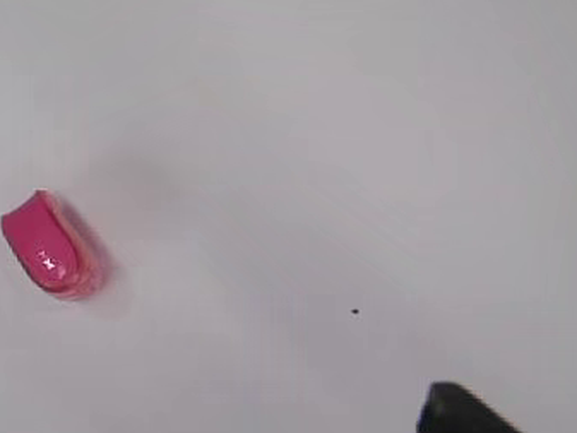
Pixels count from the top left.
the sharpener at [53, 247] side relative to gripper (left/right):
Left.
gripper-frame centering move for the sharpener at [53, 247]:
0.043m to the left and 0.044m down.
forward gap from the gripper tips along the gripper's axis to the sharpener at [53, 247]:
0.151m.
